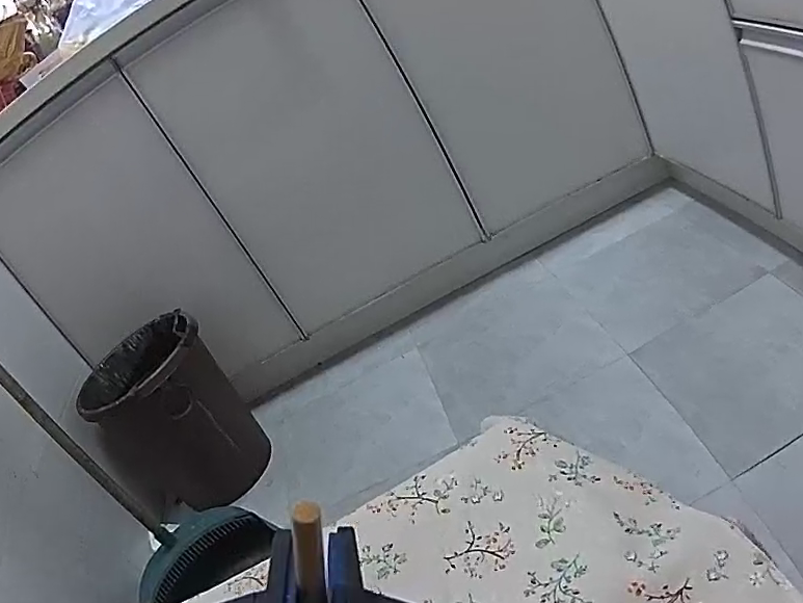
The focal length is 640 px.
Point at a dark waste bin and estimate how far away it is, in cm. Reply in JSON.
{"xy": [172, 416], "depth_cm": 104.0}
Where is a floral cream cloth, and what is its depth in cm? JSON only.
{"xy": [554, 571], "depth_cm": 41.8}
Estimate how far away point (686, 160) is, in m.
1.00
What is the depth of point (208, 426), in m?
1.09
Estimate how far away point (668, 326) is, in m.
0.90
